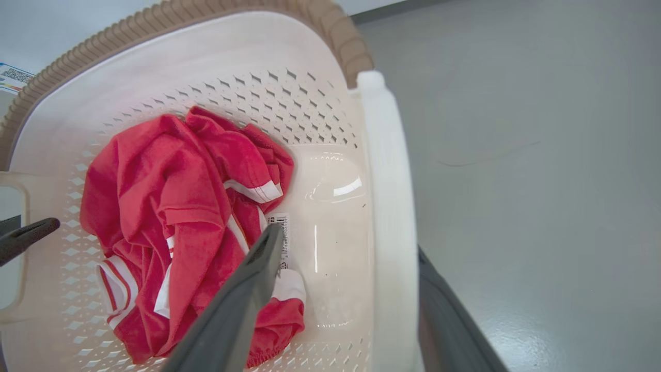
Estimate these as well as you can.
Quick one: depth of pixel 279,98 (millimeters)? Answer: Around 163 millimeters.
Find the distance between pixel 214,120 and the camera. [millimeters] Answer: Around 180 millimeters.
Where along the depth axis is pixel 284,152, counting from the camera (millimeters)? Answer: Around 200 millimeters.
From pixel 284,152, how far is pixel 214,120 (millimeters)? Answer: Around 55 millimeters.
